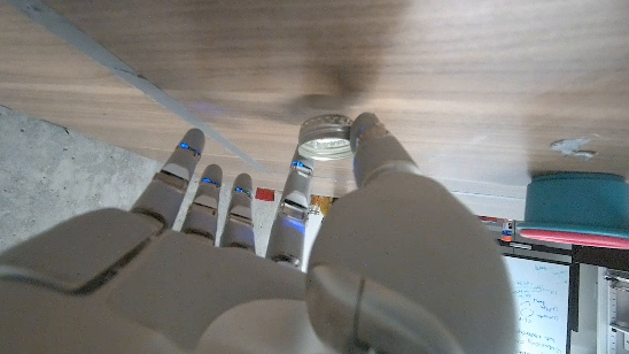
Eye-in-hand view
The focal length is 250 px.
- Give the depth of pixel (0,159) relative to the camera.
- 24.0 cm
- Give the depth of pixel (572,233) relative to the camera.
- 22.0 cm
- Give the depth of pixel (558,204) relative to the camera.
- 22.9 cm
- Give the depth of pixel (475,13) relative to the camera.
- 8.9 cm
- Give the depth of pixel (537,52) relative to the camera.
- 10.3 cm
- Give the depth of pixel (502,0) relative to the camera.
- 8.4 cm
